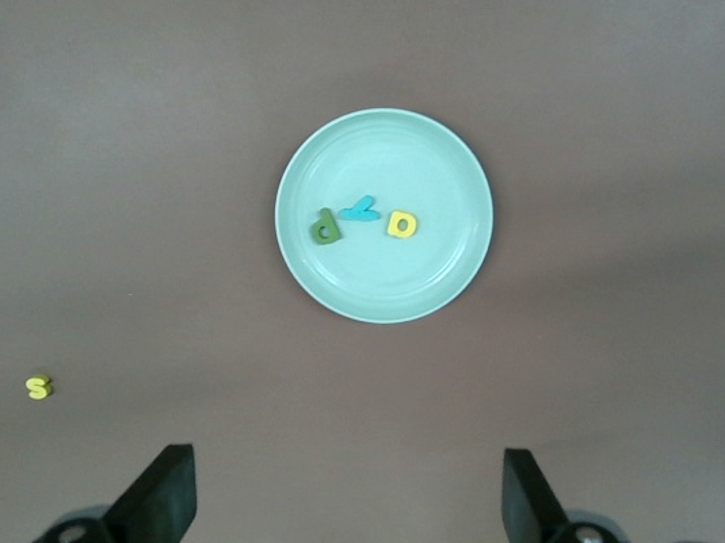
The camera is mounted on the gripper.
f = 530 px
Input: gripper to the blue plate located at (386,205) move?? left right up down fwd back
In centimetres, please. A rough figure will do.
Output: 1 cm right, then 8 cm up, then 35 cm forward.
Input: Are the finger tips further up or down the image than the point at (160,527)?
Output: Up.
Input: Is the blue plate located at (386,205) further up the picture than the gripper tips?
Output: Yes.
